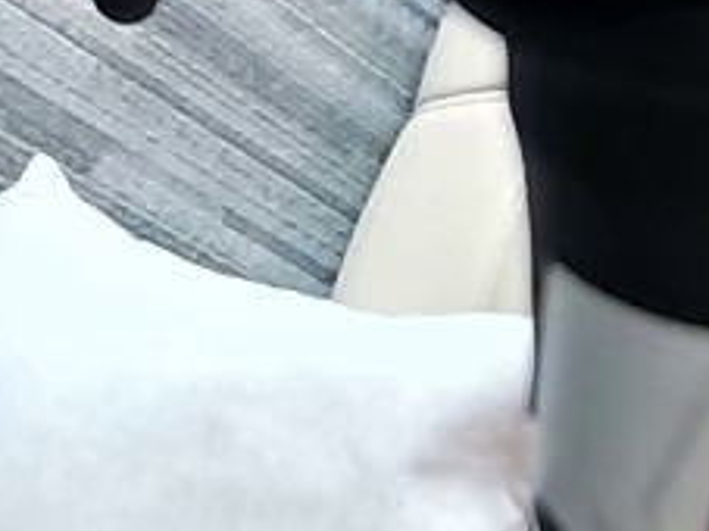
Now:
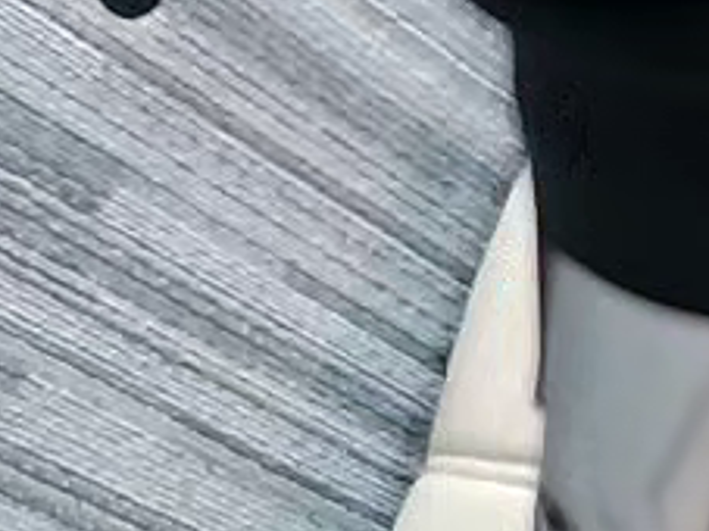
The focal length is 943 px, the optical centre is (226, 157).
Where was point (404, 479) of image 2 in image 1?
hidden
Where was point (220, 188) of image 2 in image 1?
[177, 155]
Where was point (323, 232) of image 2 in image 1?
[252, 186]
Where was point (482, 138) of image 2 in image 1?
[375, 114]
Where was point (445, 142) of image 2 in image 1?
[346, 117]
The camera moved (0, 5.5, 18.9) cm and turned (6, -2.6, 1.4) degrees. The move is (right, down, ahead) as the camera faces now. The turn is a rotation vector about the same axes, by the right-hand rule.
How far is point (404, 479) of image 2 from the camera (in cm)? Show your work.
In image 1: hidden, so can't triangulate
Depth by eye: about 51.7 cm
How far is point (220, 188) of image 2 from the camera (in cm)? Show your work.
In image 1: (177, 155)
Lens distortion: small
With the camera's turn undone = (177, 155) rotated by (-6, 2.6, -1.4) degrees = (221, 255)
Shift in y = 255 - 188 = 67 px
Pixels from centre = 255 - 157 = 98 px
Depth = (focal length * move down - pixels from centre * move ahead) / shift = (943 * 5.5 - 98 * 18.9) / 67 = (5186.5 - 1852.2) / 67 = 3334.3 / 67 = 49.8 cm
